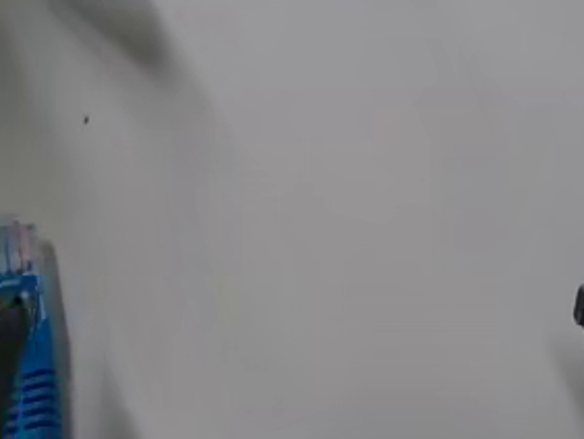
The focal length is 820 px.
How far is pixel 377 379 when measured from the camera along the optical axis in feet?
0.427

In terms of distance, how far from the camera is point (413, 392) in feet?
0.422

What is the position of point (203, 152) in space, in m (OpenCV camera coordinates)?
(-0.017, -0.013, 0.156)

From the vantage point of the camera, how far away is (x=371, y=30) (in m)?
0.172

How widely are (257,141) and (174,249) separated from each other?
2.8cm

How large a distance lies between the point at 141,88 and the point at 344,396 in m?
0.077

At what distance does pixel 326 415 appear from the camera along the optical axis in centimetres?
12.7

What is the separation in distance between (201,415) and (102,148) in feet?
0.192

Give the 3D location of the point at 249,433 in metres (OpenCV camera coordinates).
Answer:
(-0.007, 0.033, 0.126)

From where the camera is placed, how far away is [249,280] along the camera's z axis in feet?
0.462

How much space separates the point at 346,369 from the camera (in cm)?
13.1

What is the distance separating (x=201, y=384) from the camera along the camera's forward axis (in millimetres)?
131

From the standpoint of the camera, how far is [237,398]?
0.129 m

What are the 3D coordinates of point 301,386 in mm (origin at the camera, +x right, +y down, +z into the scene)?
(1, 27, 130)

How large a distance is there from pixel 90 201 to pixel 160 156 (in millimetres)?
16

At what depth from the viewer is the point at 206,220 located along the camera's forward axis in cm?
14.8
